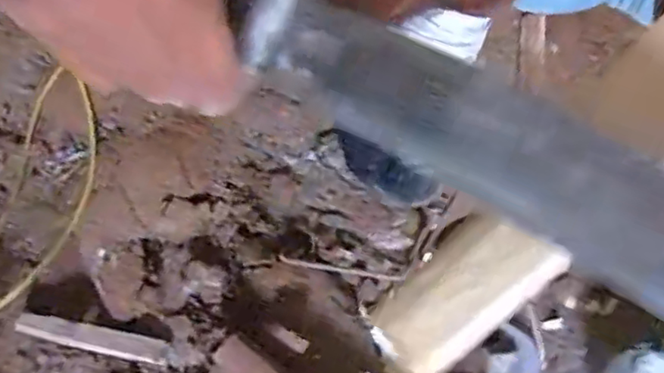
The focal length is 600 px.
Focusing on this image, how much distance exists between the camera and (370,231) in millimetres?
551

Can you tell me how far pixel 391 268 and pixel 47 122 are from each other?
1.122 ft

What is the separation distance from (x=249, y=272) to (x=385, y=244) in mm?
128

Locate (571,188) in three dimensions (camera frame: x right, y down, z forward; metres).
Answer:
(0.059, 0.001, 0.146)

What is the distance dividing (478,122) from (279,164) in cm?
41.3

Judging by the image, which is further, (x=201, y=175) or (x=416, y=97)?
(x=201, y=175)

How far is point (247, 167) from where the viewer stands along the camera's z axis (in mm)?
556

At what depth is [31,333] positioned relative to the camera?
47.5cm

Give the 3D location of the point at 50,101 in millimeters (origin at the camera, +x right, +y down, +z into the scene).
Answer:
(-257, -76, 562)

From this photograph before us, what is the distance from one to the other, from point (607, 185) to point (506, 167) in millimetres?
26

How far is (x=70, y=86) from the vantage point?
22.15 inches

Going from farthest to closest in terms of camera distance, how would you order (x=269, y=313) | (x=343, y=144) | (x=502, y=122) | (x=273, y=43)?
(x=343, y=144), (x=269, y=313), (x=273, y=43), (x=502, y=122)

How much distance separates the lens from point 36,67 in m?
0.57

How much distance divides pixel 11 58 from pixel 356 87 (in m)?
0.51

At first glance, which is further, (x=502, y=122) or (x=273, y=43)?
(x=273, y=43)

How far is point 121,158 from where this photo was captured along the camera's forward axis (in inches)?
21.22

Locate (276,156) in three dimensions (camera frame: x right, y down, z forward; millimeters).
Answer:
(-51, -26, 567)

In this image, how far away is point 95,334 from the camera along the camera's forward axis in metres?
0.49

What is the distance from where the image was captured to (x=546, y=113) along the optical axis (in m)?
0.15

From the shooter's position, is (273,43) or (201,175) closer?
(273,43)

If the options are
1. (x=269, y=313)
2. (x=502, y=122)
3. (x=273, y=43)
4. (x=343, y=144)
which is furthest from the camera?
(x=343, y=144)

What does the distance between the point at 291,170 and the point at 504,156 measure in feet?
1.37

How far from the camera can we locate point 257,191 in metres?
0.55
